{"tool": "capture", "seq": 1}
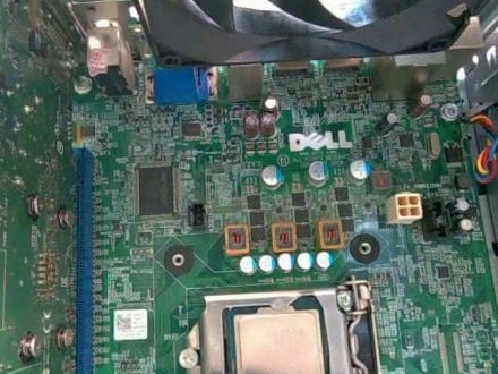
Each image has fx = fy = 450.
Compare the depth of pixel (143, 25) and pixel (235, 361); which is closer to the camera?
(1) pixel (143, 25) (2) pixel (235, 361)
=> (1)
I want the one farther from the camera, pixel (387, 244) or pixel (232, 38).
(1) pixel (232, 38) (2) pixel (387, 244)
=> (2)
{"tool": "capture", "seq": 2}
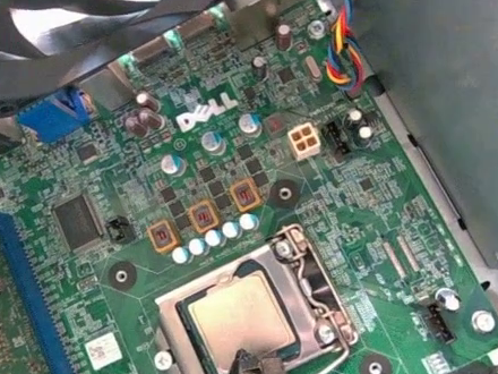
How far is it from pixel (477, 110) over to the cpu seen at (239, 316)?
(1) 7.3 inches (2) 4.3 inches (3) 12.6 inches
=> (2)
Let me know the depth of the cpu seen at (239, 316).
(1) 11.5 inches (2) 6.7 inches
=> (2)
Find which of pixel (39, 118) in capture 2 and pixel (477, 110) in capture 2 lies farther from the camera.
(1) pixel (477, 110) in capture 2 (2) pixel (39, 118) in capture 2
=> (2)
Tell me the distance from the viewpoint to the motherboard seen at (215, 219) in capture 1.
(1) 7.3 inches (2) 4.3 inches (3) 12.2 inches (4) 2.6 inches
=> (1)
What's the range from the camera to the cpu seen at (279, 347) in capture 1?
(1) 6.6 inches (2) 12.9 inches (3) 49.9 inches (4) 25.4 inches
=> (1)
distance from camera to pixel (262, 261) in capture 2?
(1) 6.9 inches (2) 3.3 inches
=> (1)
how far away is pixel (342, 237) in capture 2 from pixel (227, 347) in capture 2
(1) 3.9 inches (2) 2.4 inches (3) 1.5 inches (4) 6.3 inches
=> (2)
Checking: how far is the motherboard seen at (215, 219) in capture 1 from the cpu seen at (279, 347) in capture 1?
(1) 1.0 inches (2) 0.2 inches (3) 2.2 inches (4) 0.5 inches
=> (3)
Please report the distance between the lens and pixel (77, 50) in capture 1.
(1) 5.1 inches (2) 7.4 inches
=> (2)
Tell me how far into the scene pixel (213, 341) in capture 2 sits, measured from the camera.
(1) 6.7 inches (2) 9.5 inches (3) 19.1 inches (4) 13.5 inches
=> (1)
